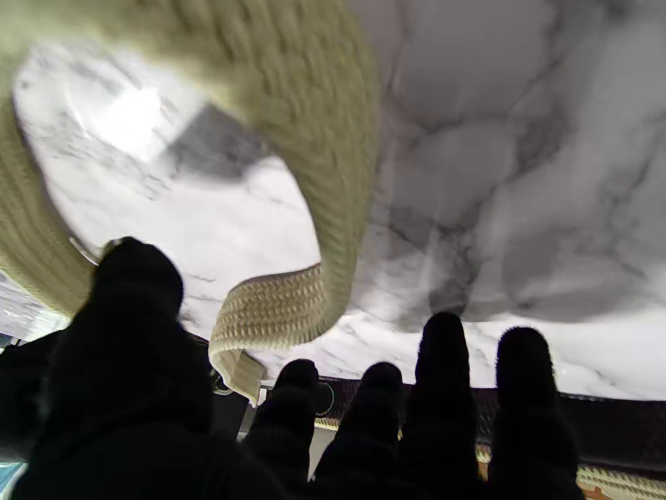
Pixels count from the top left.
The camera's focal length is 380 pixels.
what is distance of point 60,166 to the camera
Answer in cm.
About 13.1cm.
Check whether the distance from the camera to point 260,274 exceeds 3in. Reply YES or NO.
YES
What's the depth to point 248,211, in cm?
12.5cm from the camera.
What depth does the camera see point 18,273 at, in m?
Point 18,273 sits about 0.153m away.
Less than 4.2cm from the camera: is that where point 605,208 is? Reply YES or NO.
NO
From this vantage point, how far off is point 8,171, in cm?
Close to 12.4cm.
